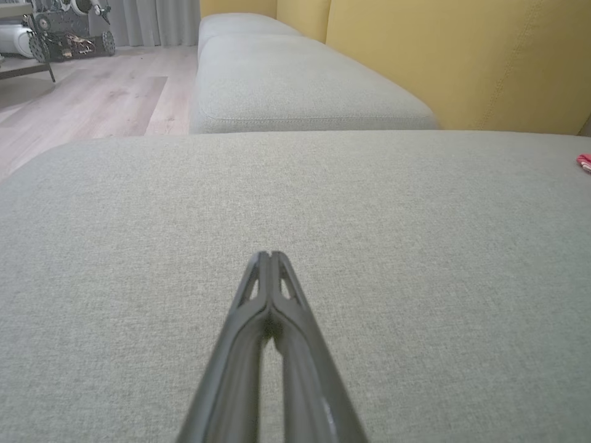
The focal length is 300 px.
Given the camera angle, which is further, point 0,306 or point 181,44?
point 181,44

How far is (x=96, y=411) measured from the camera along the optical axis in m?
0.14

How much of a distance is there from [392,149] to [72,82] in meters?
2.34

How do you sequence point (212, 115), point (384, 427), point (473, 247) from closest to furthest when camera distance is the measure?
point (384, 427)
point (473, 247)
point (212, 115)

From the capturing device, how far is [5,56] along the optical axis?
2399mm

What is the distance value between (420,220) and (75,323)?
284 mm

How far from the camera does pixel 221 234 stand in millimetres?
250

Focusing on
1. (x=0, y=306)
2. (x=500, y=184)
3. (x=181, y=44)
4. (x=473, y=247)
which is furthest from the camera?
(x=181, y=44)

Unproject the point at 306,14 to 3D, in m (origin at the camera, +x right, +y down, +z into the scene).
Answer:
(0.058, -1.153, 1.708)

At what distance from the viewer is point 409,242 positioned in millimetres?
260

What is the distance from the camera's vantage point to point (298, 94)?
66.8cm

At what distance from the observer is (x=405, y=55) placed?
891mm

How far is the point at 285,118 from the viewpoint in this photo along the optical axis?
0.62 m

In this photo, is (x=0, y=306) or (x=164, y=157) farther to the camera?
(x=164, y=157)

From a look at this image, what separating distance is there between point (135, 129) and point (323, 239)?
4.573ft

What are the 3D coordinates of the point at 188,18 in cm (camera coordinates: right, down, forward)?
(-110.3, -210.4, 306.0)

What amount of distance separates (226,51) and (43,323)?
1.05 m

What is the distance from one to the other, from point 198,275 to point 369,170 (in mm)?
228

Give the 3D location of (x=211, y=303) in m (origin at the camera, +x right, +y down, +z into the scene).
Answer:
(-0.057, 0.056, 0.199)

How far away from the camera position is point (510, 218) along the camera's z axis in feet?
0.97

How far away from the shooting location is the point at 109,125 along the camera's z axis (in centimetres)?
134.9

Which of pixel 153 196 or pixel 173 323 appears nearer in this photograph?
pixel 173 323

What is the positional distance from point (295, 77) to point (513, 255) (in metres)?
0.63
